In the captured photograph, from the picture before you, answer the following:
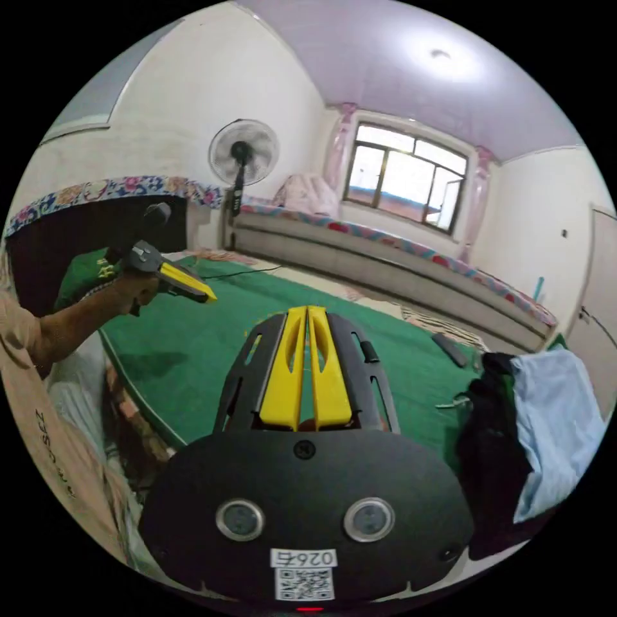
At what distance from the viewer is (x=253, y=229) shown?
2.201 metres

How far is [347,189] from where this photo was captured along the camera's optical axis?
135.52 inches

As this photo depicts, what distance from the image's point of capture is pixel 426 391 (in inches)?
20.46

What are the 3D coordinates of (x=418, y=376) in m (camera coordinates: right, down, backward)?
(0.403, 0.237, -0.576)

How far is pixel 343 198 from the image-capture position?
11.661 feet

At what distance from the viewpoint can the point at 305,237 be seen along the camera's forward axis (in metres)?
2.098

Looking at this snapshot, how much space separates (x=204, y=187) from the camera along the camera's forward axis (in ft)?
5.420

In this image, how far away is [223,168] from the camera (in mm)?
1438

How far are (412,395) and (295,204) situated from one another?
135.27 inches

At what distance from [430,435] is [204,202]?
272.1 centimetres

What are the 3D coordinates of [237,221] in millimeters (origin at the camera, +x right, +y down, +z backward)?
(-988, -1243, -2194)

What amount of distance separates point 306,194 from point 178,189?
2342 millimetres

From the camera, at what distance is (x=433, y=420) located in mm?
421

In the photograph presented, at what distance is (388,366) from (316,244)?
1813 millimetres

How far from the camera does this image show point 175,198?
134.4cm

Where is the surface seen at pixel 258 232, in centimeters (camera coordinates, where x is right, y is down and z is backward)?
(-67.9, -105.2, -220.1)
